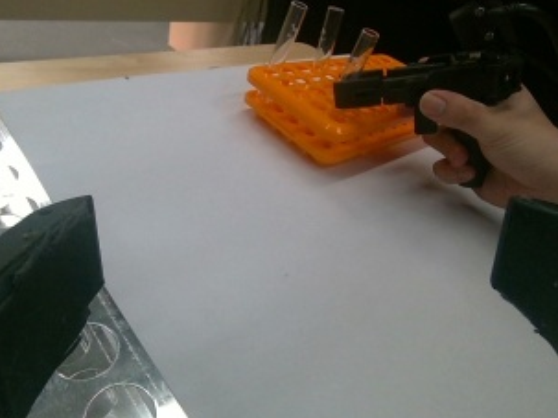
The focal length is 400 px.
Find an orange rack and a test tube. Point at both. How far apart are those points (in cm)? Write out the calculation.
Orange rack: pixel (336, 133), depth ~ 33.8 cm
Test tube: pixel (295, 13), depth ~ 35.5 cm
Offset in the image plane ~ 11.4 cm
Depth offset = 35.5 - 33.8 = 1.7 cm
Total distance = sqrt(offset in the image plane**2 + depth offset**2) = sqrt(11.4**2 + 1.7**2) = 11.5 cm
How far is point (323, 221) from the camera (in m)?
0.31
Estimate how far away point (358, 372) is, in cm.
21.9
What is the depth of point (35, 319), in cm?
6.7
